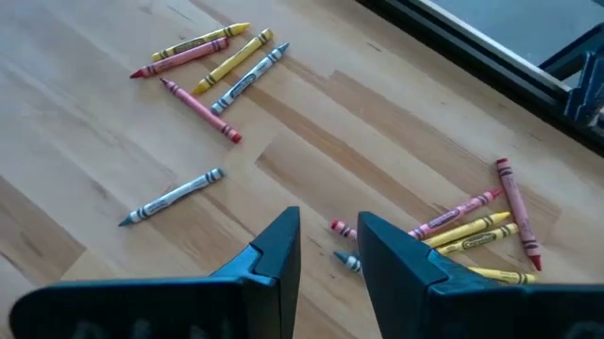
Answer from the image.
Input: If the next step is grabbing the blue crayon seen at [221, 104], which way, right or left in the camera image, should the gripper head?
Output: left
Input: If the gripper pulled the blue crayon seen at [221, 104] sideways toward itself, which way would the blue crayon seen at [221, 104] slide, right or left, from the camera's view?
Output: right
